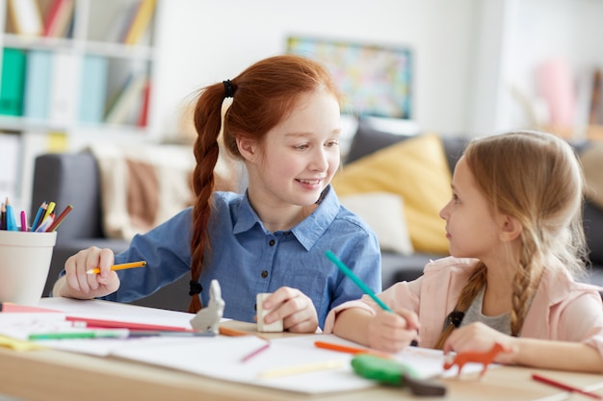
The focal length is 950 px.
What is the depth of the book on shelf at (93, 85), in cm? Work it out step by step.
Edge pixels: (95, 55), (90, 122)
Actual size across the line of sight: about 29.9 cm
Size in the image = sqrt((95 - 90)^2 + (122 - 55)^2) = 67 px
Depth = focal length * actual size / size in the image = 950 * 29.9 / 67 = 424.0 cm
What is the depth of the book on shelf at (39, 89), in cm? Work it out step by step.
Edge pixels: (39, 50), (36, 118)
Actual size across the line of sight: about 29.5 cm
Size in the image = sqrt((39 - 36)^2 + (118 - 50)^2) = 68 px
Depth = focal length * actual size / size in the image = 950 * 29.5 / 68 = 412.1 cm
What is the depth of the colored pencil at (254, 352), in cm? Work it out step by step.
Edge pixels: (240, 361), (270, 344)
Actual size across the line of sight: about 3.3 cm
Size in the image = sqrt((270 - 240)^2 + (361 - 344)^2) = 34 px
Depth = focal length * actual size / size in the image = 950 * 3.3 / 34 = 92.2 cm
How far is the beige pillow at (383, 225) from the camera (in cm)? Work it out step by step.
Edge pixels: (358, 194), (411, 254)
Actual size across the line of sight: about 26.8 cm
Size in the image = sqrt((411 - 358)^2 + (254 - 194)^2) = 80 px
Depth = focal length * actual size / size in the image = 950 * 26.8 / 80 = 318.2 cm
